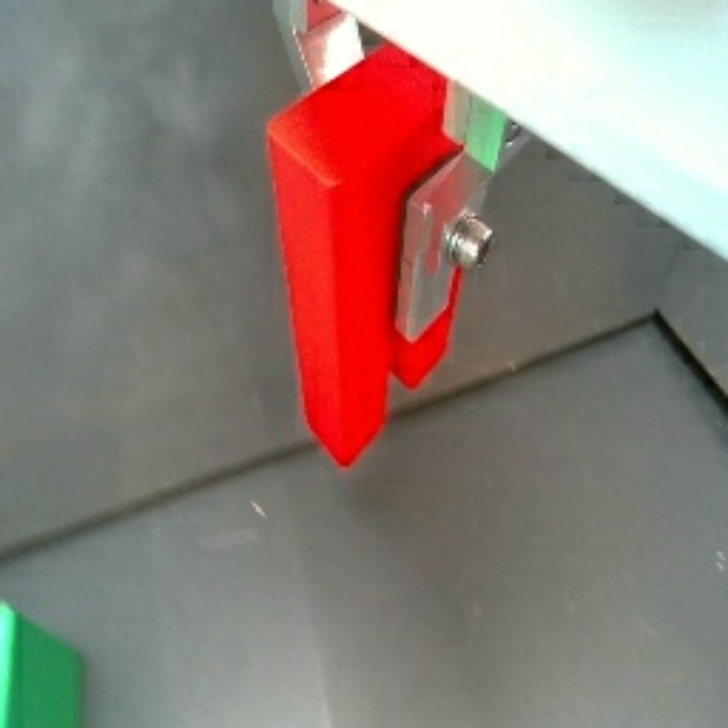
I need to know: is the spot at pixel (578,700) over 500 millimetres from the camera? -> no
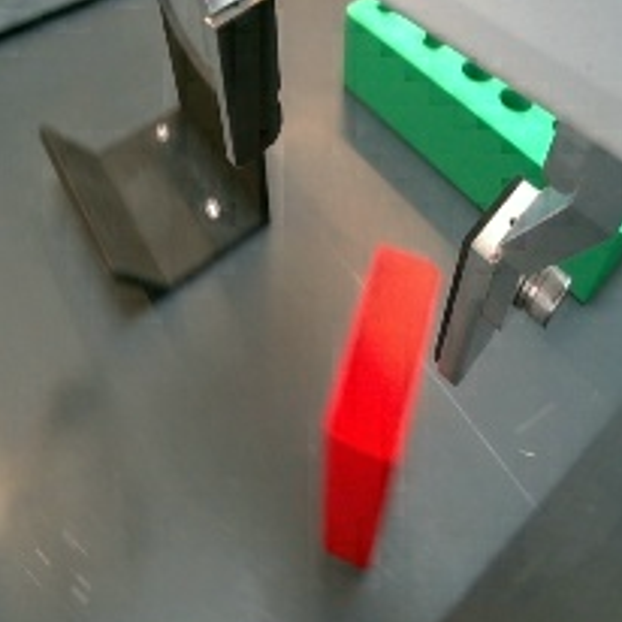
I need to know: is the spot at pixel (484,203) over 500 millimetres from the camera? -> no
